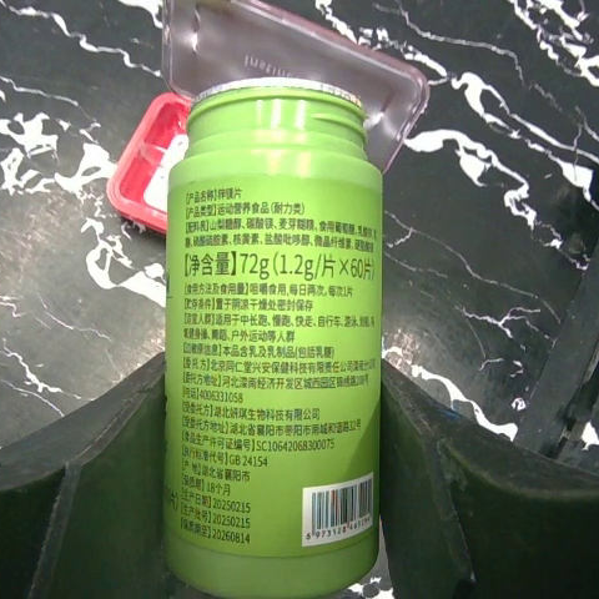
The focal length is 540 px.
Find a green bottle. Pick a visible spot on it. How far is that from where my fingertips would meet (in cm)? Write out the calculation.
Where the fingertips would meet: at (272, 369), depth ~ 14.9 cm
Green bottle: at (273, 236), depth ~ 10.1 cm
Forward = object depth - fingertip depth = 10.1 - 14.9 = -4.8 cm
Right of the fingertips ~ 0.1 cm
Down from the fingertips ~ -3.0 cm
Total distance = sqrt(forward**2 + right**2 + down**2) = sqrt((-4.8)**2 + 0.1**2 + (-3.0)**2) = 5.7 cm
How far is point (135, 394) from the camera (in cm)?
11.2
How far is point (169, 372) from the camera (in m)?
0.115
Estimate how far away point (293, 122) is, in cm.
10.7
